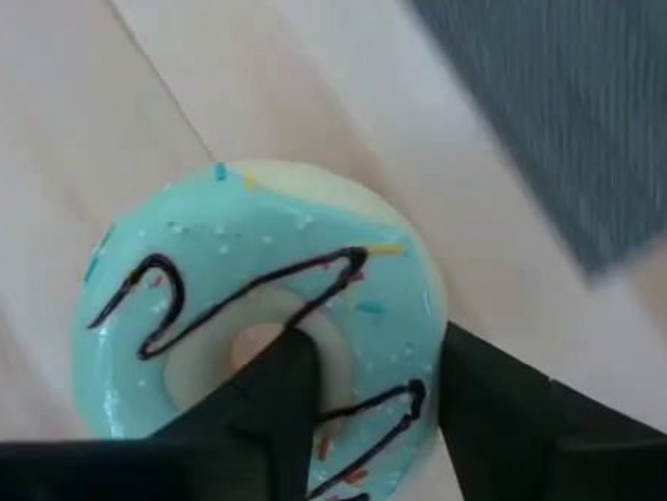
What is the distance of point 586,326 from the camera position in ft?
0.478

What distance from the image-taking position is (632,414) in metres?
0.147

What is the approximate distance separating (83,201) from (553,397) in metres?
0.149

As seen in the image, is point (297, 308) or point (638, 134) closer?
point (297, 308)

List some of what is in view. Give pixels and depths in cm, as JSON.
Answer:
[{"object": "green-iced donut", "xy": [259, 333], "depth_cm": 9.5}]

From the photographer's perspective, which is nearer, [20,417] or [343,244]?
[343,244]

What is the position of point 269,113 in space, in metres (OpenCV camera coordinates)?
(-0.020, -0.042, 0.149)

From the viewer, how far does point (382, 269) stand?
0.090 metres

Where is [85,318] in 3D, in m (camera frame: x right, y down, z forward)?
(-0.049, 0.014, 0.094)

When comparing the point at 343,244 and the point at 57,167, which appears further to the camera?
the point at 57,167

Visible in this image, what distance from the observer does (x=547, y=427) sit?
0.199 ft

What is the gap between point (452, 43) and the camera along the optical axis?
0.468 ft

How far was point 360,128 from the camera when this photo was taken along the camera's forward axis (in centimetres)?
14.7

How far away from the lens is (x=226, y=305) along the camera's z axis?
9.1cm

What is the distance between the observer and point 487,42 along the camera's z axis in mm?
142

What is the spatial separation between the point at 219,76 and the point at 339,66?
1.48 inches

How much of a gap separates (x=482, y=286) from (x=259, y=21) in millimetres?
106

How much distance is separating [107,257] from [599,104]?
13.7cm
